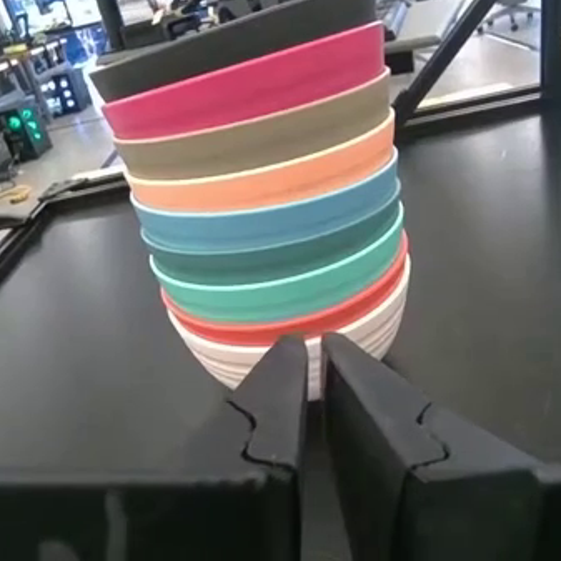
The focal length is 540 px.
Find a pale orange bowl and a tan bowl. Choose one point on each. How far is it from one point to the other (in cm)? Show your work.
Pale orange bowl: pixel (290, 180), depth ≈ 23.8 cm
Tan bowl: pixel (277, 137), depth ≈ 22.9 cm
Offset across the image ≈ 1.8 cm
Depth offset = 23.8 - 22.9 = 0.9 cm
Straight-line distance = √(offset across the image² + depth offset²) = √(1.8² + 0.9²) = 2.0 cm
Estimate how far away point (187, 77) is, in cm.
22.3
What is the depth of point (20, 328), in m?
0.502
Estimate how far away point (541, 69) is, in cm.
70.1
